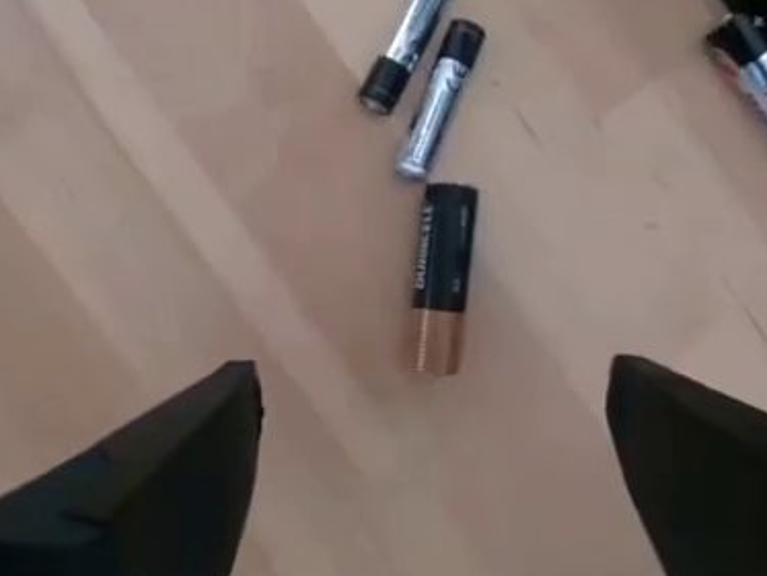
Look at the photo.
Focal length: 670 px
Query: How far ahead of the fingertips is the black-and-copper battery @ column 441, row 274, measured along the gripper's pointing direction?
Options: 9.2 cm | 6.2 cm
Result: 6.2 cm
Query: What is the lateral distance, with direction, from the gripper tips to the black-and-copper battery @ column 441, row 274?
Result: 0.6 cm to the right
